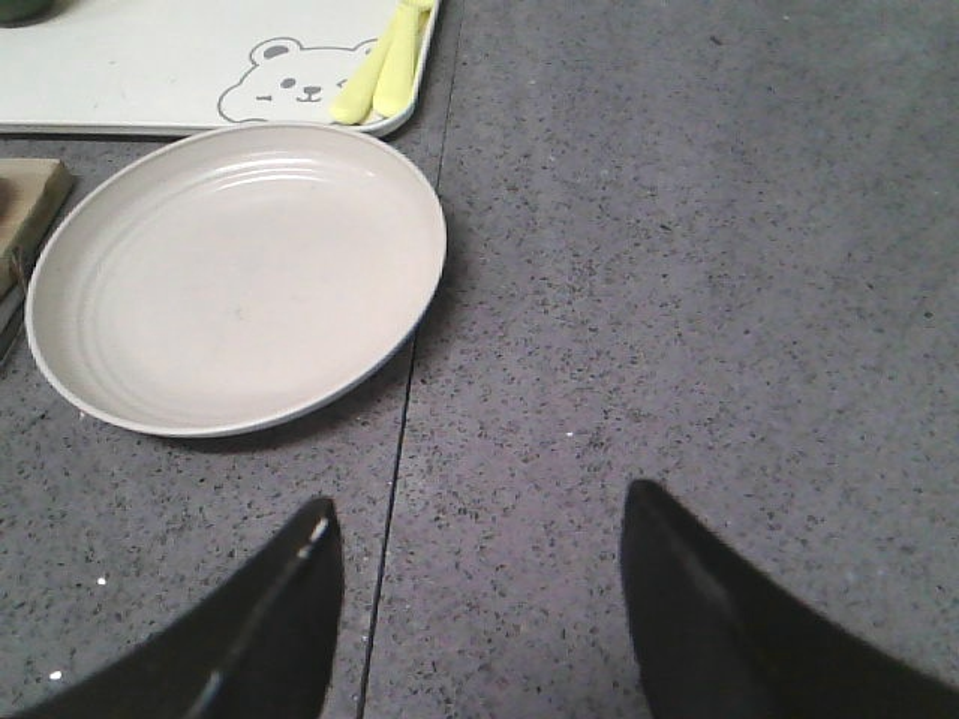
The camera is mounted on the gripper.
**Question:** Tell me how far the end effector's fingertips are from the plate at x=231, y=283. Report lengths in millimetres.
**Answer:** 294 millimeters.

